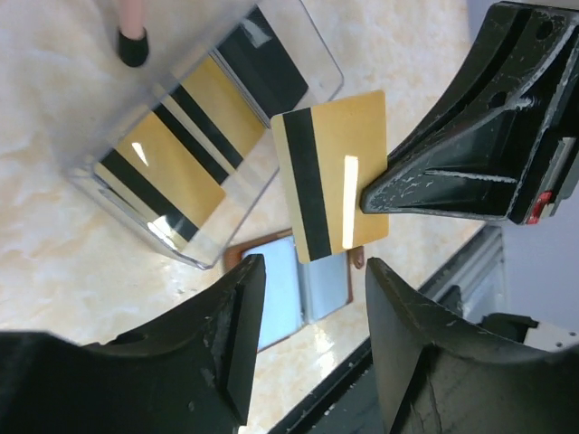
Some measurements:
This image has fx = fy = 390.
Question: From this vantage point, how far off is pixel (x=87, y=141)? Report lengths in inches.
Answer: 10.2 in, roughly.

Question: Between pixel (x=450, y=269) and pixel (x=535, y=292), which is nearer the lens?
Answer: Pixel (x=450, y=269) is nearer.

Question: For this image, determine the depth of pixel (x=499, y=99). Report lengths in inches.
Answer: I'd estimate 6.9 in.

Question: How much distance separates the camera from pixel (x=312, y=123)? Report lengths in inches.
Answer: Close to 6.8 in.

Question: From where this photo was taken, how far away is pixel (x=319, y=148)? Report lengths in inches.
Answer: Maybe 7.1 in.

